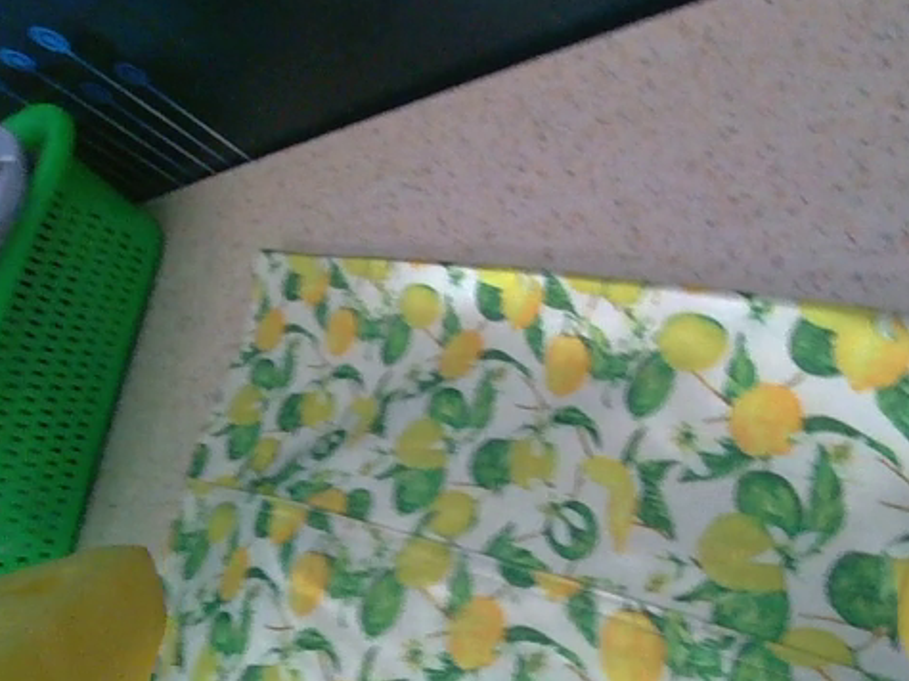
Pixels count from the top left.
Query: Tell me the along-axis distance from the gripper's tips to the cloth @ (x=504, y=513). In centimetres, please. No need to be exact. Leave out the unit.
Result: 15
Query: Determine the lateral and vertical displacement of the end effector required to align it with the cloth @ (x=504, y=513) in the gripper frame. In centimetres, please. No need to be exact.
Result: left 1, down 12
